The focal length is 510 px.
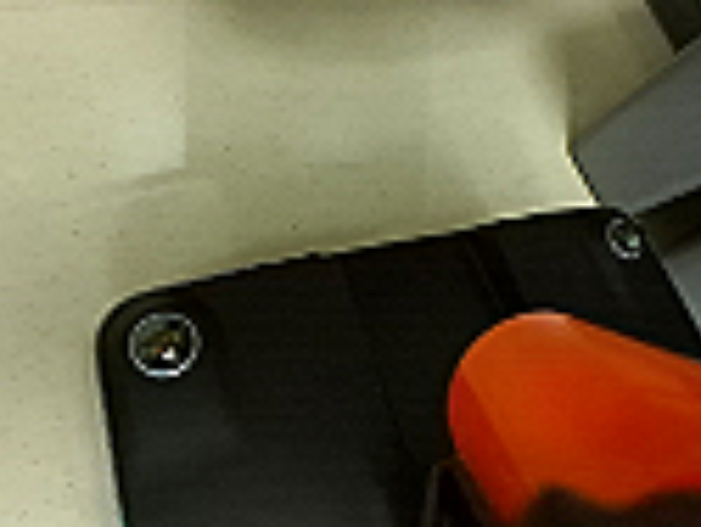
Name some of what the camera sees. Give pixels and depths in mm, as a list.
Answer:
- orange-red bowl [647,423]: 96 mm

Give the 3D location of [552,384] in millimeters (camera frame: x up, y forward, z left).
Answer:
(-30, 125, -51)

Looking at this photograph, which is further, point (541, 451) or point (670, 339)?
point (670, 339)

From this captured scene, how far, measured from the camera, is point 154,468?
420 millimetres

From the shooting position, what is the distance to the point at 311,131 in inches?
35.21

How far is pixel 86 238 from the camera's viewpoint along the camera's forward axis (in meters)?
0.753

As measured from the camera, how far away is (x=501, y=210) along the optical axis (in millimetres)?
954

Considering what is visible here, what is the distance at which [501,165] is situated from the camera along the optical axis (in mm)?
989

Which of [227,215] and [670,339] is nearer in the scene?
[670,339]

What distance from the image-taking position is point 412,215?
90.2 cm

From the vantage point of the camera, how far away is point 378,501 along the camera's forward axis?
16.99 inches

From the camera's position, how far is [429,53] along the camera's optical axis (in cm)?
101.2

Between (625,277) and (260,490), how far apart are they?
0.477 m

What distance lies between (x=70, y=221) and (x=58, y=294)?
0.107 meters

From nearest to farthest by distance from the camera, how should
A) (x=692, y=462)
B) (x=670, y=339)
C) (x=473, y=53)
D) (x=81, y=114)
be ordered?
1. (x=692, y=462)
2. (x=670, y=339)
3. (x=81, y=114)
4. (x=473, y=53)

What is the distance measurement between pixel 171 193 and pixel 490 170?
0.580 m

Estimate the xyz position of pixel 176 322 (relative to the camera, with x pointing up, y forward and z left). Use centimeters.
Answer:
(-5.1, 45.4, 15.0)

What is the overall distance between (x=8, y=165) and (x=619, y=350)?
0.852 metres
